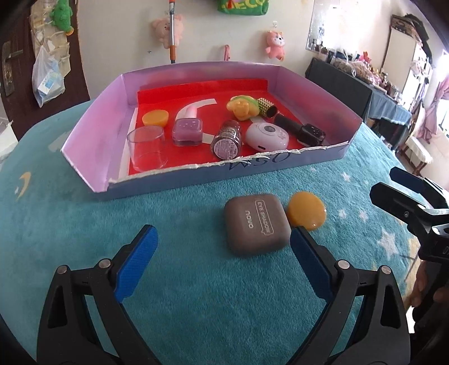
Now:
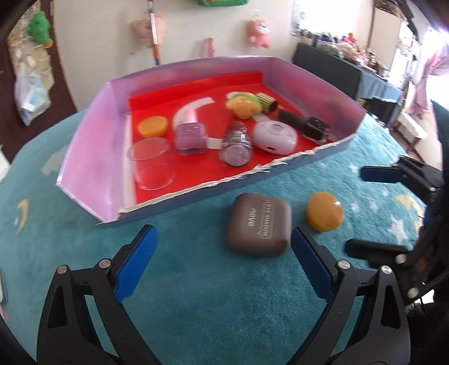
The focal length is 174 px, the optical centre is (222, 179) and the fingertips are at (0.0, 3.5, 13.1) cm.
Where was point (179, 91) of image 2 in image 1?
[186, 90]
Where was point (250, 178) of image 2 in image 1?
[232, 169]
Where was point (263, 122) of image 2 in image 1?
[257, 123]
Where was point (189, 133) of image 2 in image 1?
[186, 126]
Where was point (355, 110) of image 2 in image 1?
[352, 120]
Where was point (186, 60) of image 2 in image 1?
[196, 62]
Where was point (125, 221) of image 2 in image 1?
[115, 196]
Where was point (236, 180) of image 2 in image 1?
[216, 167]
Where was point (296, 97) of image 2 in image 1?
[297, 105]
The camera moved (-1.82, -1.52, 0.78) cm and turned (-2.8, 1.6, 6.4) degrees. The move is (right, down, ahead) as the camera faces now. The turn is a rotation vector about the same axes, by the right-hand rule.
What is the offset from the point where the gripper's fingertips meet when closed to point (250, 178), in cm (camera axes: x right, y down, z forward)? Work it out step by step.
Same point in image 1: (232, 169)
Lens distortion: small
With the camera's turn undone = (232, 169) rotated by (2.8, -1.6, -6.4) degrees = (226, 160)
Disparity in x = 226 - 250 = -24 px
Pixels from centre = 226 - 222 = 4 px
Depth = (focal length * move right - pixels from centre * move ahead) / disparity = (174 * (-1.82) - 4 * 0.78) / (-24) = (-316.68 - 3.12) / (-24) = -319.8 / (-24) = 13.3 cm
Right of the camera = (x - centre x) * depth / focal length = (250 - 222) * 13.3 / 174 = 2.1 cm
Down from the camera = (y - centre y) * depth / focal length = (178 - 179) * 13.3 / 174 = -0.1 cm
Offset = (right, down, depth) - fingertips = (2.1, -0.1, 13.3) - (0.0, 3.5, 13.1) = (2.1, -3.6, 0.2) cm
Would closing now pinch that exact spot? no
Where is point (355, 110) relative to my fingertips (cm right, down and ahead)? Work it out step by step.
Same point in image 1: (352, 120)
Lens distortion: too large to triangulate
Estimated depth ~ 16.5 cm
Right of the camera ~ 17.4 cm
Down from the camera ~ -9.1 cm
Offset = (right, down, depth) - fingertips = (17.4, -9.1, 16.5) - (0.0, 3.5, 13.1) = (17.4, -12.6, 3.4) cm
Would closing now pinch that exact spot? no
